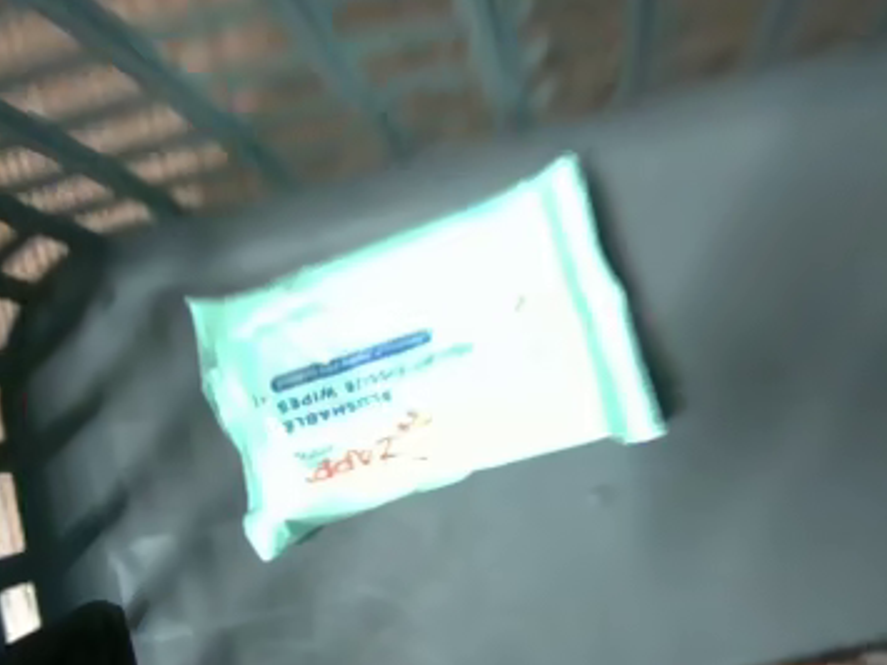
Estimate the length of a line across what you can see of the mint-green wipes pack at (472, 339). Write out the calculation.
Physical span ≈ 13.1 cm
Edges: (217, 420), (627, 291)
Span in the image = √((627 − 217)² + (420 − 291)²) = 430 px
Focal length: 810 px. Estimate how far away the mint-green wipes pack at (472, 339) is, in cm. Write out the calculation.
Distance from the camera = focal length × physical span / span in the image = 810 × 13.1 / 430 = 24.7 cm
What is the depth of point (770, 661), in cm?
24.1
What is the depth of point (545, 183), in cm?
24.3
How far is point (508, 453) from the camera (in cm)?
24.3
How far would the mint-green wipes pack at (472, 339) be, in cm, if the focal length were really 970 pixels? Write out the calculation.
Distance from the camera = focal length × physical span / span in the image = 970 × 13.1 / 430 = 29.6 cm
